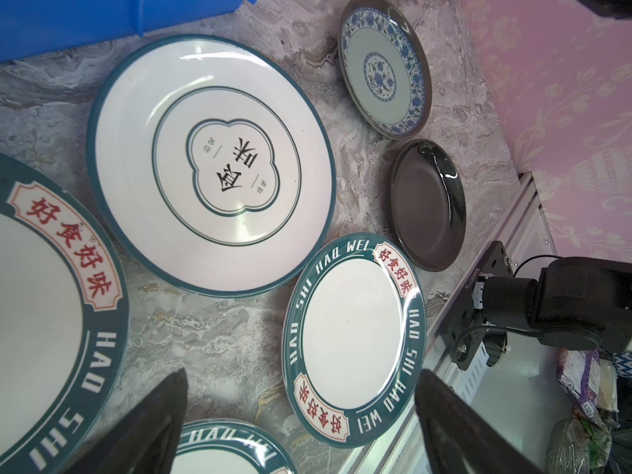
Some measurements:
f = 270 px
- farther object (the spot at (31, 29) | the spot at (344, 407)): the spot at (344, 407)
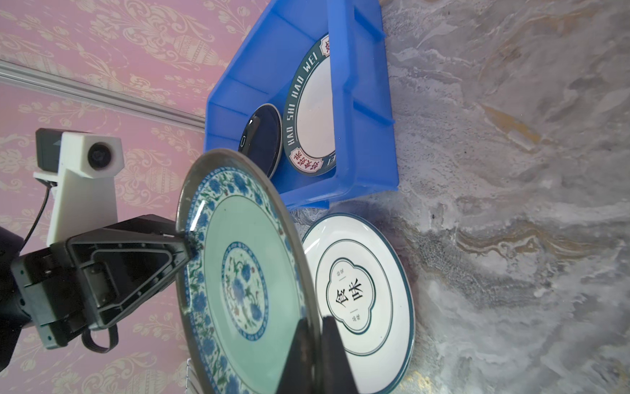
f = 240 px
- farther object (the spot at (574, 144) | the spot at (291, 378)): the spot at (574, 144)
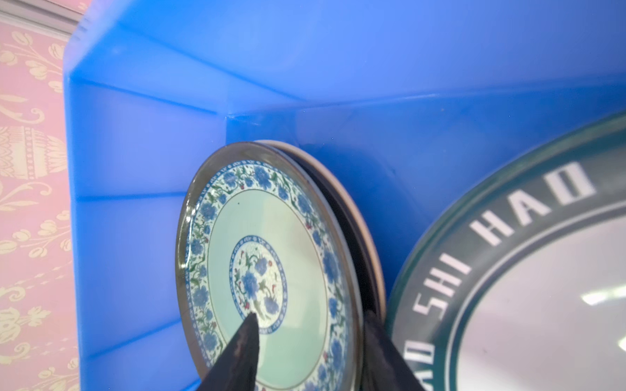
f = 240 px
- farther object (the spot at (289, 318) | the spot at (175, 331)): the spot at (175, 331)
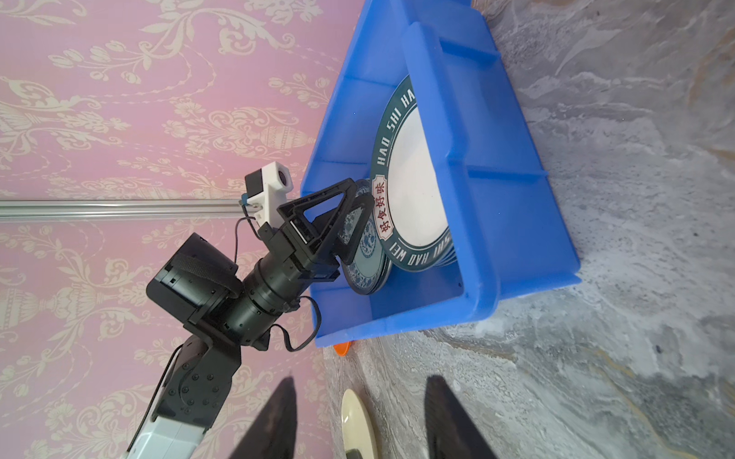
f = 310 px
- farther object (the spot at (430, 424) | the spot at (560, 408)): the spot at (560, 408)
